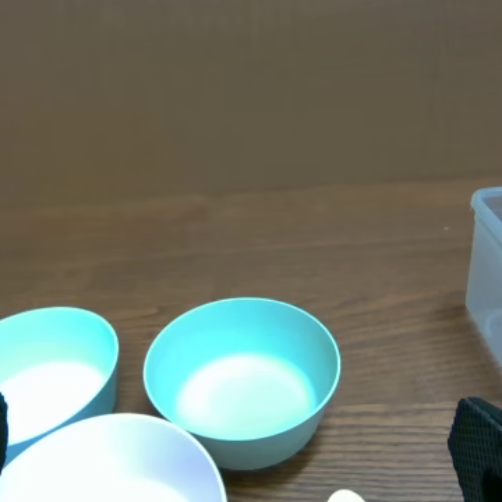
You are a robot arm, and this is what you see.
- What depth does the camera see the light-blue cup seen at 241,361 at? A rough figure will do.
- About 33 cm.
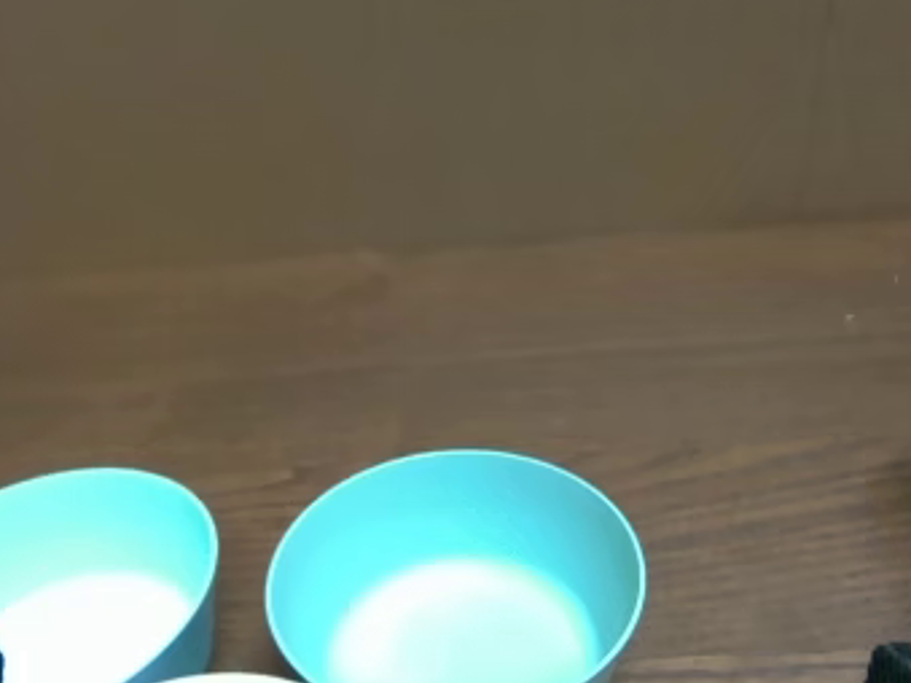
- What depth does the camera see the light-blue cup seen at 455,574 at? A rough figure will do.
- About 33 cm.
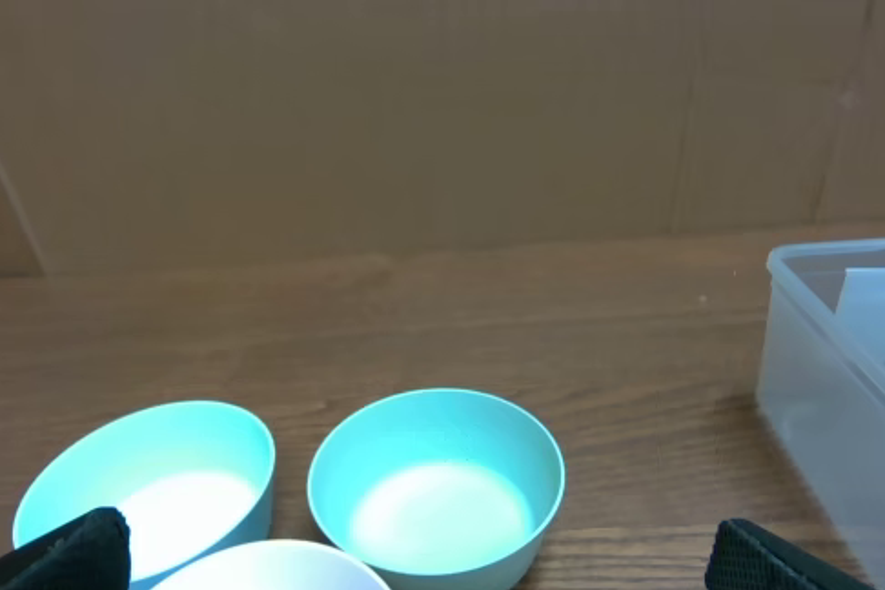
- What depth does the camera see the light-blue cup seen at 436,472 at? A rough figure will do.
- About 33 cm.
